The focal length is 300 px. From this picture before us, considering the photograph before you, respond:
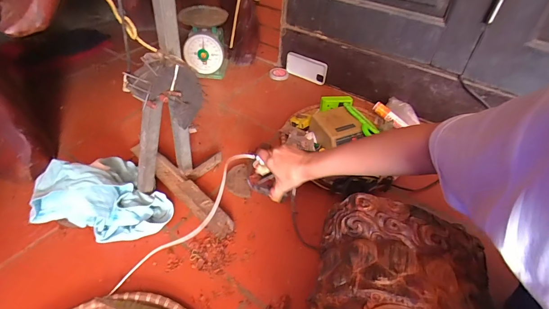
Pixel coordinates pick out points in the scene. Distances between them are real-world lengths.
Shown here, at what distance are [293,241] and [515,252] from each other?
1.405 ft

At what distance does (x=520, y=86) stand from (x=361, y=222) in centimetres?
62.7

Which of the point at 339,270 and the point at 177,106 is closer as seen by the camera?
the point at 339,270

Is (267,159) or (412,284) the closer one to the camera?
(412,284)

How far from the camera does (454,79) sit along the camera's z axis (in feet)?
2.744

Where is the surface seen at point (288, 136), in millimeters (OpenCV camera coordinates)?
(37, -50, 827)

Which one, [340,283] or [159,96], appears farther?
[159,96]

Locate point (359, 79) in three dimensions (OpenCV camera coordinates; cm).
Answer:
(27.5, -24.3, 98.6)

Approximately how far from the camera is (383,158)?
18.09 inches

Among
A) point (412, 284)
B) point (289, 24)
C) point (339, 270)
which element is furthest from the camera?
point (289, 24)

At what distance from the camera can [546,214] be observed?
0.712 ft

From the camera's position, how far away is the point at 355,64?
0.965m

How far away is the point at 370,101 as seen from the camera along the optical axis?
0.996 m

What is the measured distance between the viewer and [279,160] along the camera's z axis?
0.572m

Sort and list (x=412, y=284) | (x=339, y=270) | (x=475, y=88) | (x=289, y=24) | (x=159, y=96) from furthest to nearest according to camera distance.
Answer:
(x=289, y=24), (x=475, y=88), (x=159, y=96), (x=339, y=270), (x=412, y=284)

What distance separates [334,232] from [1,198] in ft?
2.412

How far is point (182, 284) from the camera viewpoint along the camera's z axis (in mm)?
562

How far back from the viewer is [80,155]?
2.651 feet

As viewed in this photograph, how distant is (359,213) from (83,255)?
20.55 inches

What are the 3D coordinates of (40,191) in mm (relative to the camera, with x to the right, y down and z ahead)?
(-414, 66, 536)

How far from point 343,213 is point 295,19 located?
80.5cm

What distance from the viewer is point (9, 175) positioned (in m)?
0.706

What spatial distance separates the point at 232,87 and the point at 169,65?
1.787 ft
